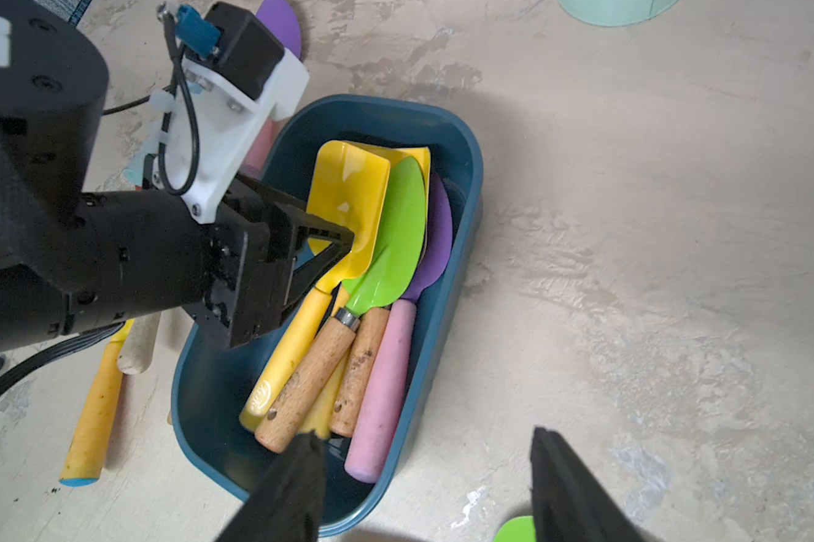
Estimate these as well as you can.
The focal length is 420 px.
Question: How far off is the shovel near [350, 179] from the hand's fingertips?
Options: 124 millimeters | 71 millimeters | 41 millimeters | 217 millimeters
Answer: 217 millimeters

Question: how far the yellow handle near [293, 345] from gripper fingers
Options: 220 millimeters | 136 millimeters
Answer: 220 millimeters

Question: Check the distance from my fingertips to the dark teal storage box near [215, 378].
Options: 1138 millimeters | 2433 millimeters | 532 millimeters | 249 millimeters
Answer: 249 millimeters

